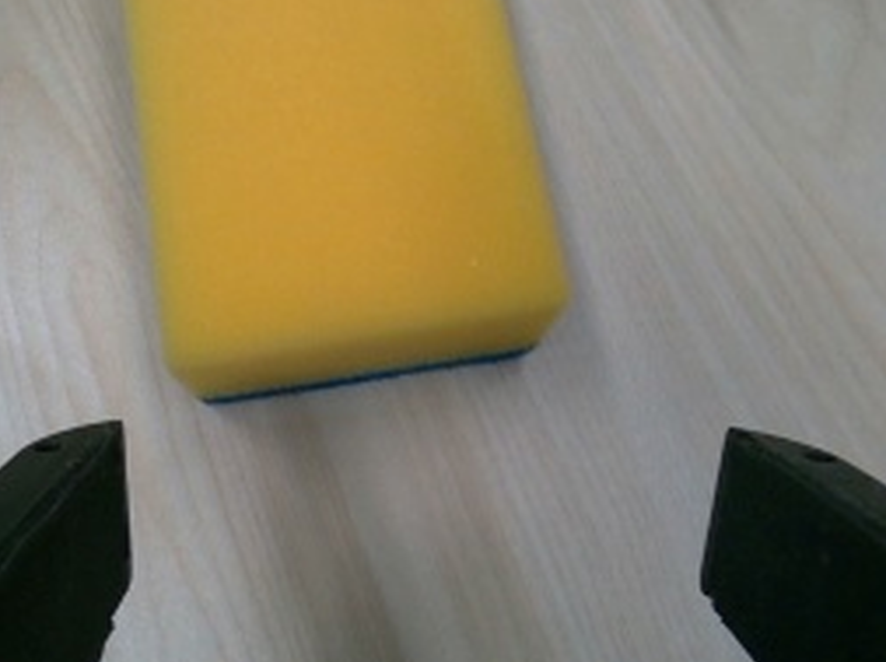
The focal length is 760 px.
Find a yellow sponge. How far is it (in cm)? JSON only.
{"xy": [355, 243], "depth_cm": 12.8}
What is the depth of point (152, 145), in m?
0.135
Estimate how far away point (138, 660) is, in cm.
15.2
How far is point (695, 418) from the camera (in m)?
0.159
